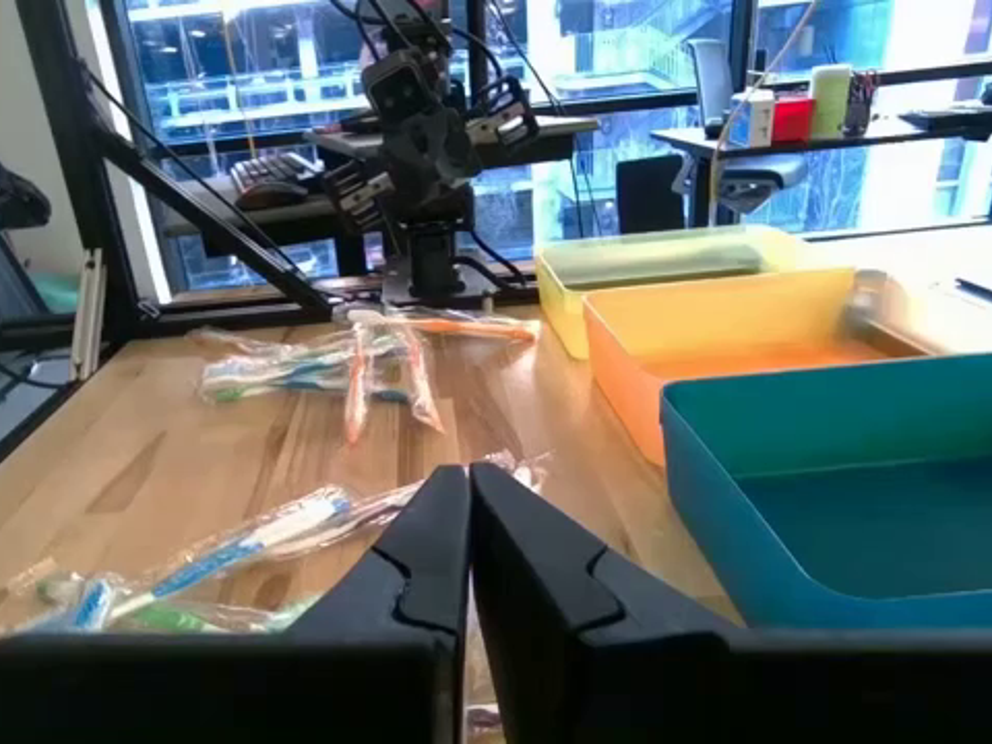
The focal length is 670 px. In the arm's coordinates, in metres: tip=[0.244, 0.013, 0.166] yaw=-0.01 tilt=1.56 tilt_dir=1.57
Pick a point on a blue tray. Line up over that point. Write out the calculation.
Blue tray: at (864, 476)
Going straight down, the gripper lands: below the picture
Offset right in the picture ≈ 0.241 m
Offset up in the picture ≈ 0.255 m
Picture right, in the arm's axes = (cos(yaw), sin(yaw)) = (cos(-0.01), sin(-0.01)) = (1.000, -0.010)
Picture up, in the arm's axes = (-sin(yaw), cos(yaw)) = (0.010, 1.000)
Move = offset right * picture right + offset up * picture up = 0.241 * (1.000, -0.010) + 0.255 * (0.010, 1.000) = (0.244, 0.253) m
Target = tip + move = (0.244, 0.013) + (0.244, 0.253) = (0.488, 0.266) m
Distance to move = sqrt(0.244^2 + 0.253^2) = 0.351 m
Already lined up (within 0.02 m)? 0.351 >= 0.02, so no
